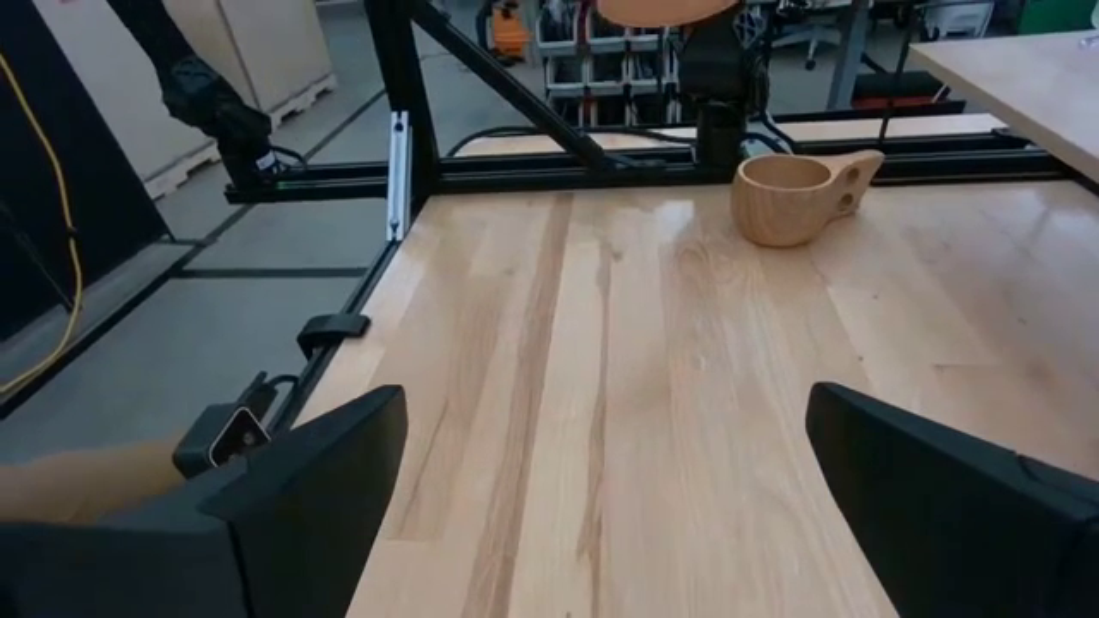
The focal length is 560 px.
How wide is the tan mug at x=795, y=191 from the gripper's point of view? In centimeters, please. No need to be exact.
8cm
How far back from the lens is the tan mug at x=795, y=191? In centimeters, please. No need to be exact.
49cm
